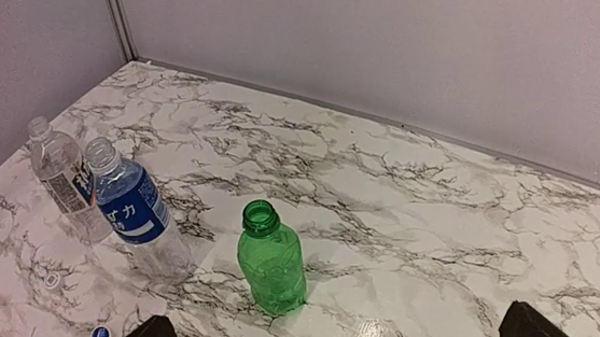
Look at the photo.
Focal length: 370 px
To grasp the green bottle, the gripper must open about 2.3 inches.
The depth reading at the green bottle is 12.1 inches.
